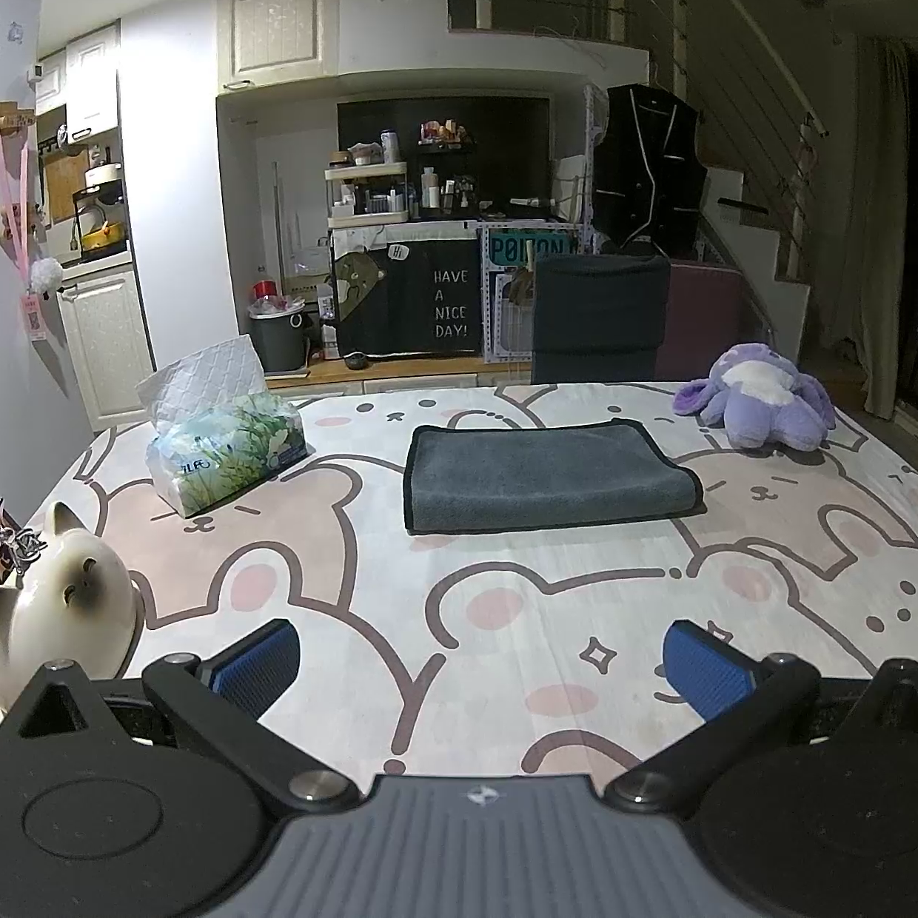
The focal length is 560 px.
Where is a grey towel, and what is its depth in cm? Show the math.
Location: (468, 481)
Edge pixels: (404, 481), (690, 470)
Size in pixels = sqrt((690 - 404)**2 + (481 - 470)**2) = 286 px
True size ~ 29.5 cm
Depth = focal length * true size / size in pixels = 560 * 29.5 / 286 = 57.8 cm
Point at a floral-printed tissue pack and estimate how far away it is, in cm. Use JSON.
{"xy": [233, 445], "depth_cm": 54.4}
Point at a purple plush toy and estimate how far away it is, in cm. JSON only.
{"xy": [756, 392], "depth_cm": 64.8}
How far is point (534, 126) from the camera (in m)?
2.086
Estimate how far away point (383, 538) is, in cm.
50.9
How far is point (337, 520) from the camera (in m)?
0.534
